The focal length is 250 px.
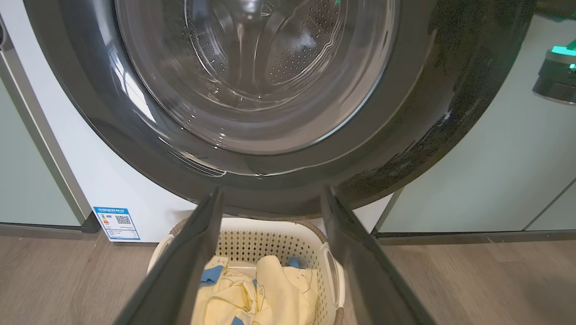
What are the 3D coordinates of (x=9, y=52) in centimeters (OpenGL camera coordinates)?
(-36.7, 14.5, -28.5)

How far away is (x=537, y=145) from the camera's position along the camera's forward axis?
462mm

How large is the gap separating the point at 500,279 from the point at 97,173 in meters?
0.934

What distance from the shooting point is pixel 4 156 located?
0.369m

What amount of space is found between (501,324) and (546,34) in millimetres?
579

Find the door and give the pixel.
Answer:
(432,106)

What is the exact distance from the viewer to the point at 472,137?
431 mm

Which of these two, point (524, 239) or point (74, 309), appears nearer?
point (74, 309)

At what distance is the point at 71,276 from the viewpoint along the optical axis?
0.503 metres

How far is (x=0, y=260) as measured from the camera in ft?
1.651

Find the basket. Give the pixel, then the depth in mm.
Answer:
(264, 240), 527 mm

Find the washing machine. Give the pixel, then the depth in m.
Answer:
(117, 181), 0.424 m

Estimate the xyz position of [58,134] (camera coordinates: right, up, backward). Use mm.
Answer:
(-353, 43, -353)

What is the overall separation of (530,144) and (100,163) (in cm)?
75.9

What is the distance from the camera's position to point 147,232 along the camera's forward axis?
524 millimetres

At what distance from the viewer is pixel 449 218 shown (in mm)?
584

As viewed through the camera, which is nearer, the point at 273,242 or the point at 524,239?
the point at 273,242

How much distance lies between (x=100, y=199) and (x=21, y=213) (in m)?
0.190

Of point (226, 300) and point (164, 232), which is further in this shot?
point (164, 232)

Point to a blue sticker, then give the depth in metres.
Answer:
(116, 224), 0.500 metres

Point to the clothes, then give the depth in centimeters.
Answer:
(264,294), 44.6 centimeters

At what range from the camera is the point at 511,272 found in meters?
0.654
